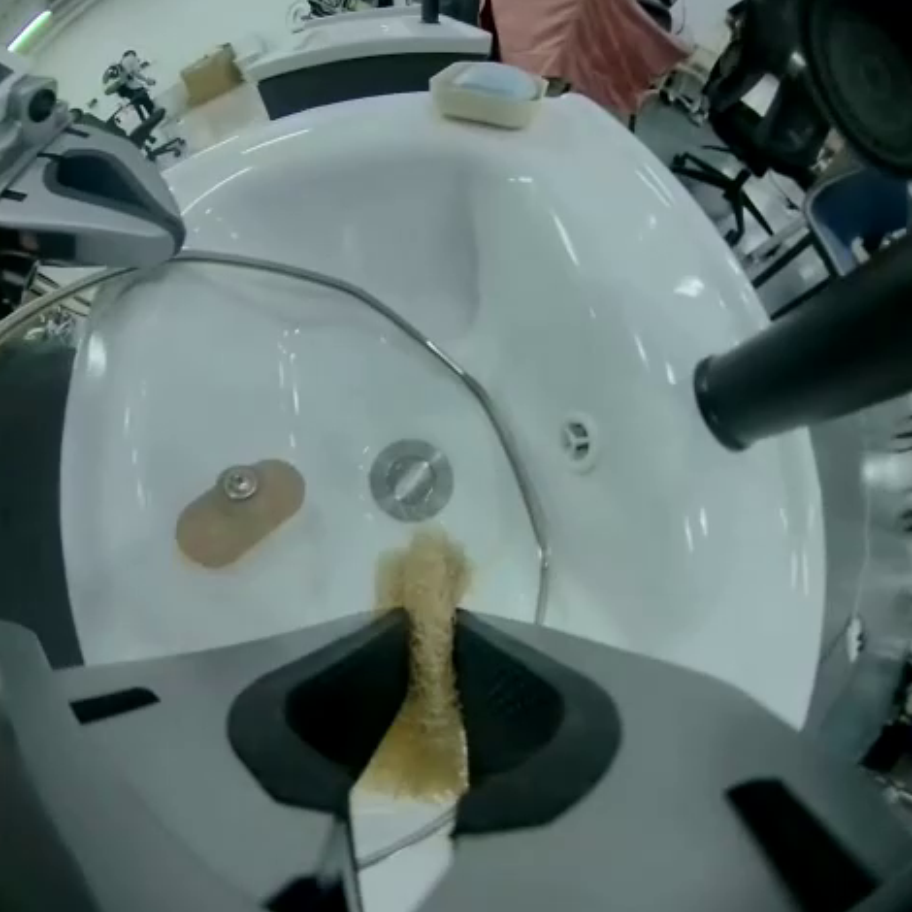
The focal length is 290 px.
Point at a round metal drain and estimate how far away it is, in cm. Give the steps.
Pixel: (410, 480)
Edge pixels: (369, 481), (453, 481)
Apparent size = 453 - 369 = 84 px
True size: about 6.0 cm
Depth = focal length * true size / apparent size = 290 * 6.0 / 84 = 20.7 cm
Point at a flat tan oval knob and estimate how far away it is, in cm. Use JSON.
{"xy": [241, 511], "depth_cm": 11.9}
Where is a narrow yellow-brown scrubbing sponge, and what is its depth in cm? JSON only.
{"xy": [425, 604], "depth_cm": 10.4}
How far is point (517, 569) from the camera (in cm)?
18.1
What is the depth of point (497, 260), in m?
0.162
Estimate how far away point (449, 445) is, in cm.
20.7
